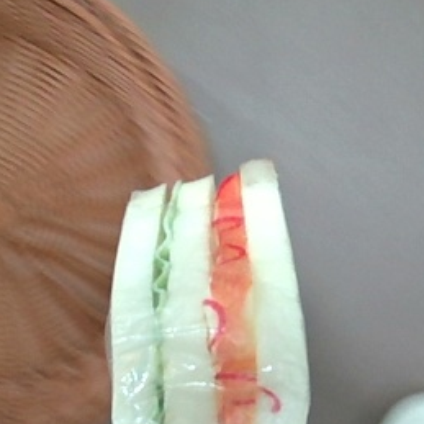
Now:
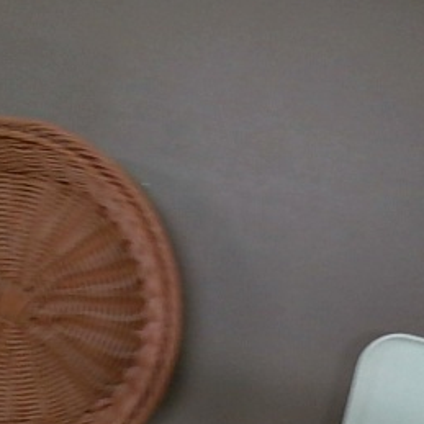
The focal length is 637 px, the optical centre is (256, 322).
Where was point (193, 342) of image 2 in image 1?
hidden
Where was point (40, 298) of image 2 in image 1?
[24, 217]
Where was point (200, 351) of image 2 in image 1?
hidden
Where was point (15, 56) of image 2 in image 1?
out of view
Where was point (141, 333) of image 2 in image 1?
hidden
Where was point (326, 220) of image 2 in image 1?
[409, 233]
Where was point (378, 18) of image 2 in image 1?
out of view
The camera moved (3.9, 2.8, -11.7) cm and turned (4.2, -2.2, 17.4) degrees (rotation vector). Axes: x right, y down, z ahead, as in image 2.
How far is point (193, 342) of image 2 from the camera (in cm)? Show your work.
In image 1: hidden, so can't triangulate
Depth by eye ~ 54.3 cm
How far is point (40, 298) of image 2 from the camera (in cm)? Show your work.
In image 1: (24, 217)
Lens distortion: small
Corrected for the turn = (24, 217) rotated by (-4.2, 2.2, -17.4) degrees = (39, 334)
Shift in y = 334 - 298 = 36 px
Pixels from centre = 334 - 322 = 12 px
Depth = (focal length * move down - pixels from centre * move ahead) / shift = (637 * 2.8 - 12 * (-11.7)) / 36 = (1783.6 - (-140.4)) / 36 = 1924 / 36 = 53.4 cm
